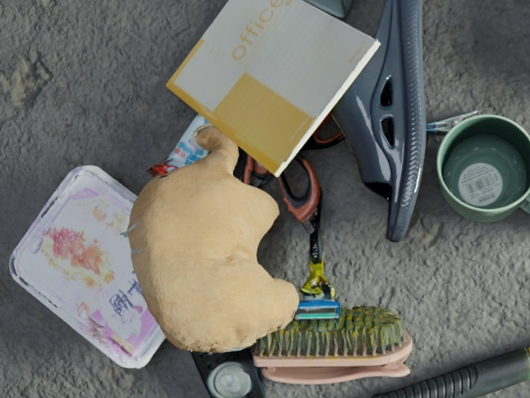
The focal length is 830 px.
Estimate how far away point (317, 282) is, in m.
0.77
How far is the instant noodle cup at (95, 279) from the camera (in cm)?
80.9
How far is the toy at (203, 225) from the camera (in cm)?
73.7
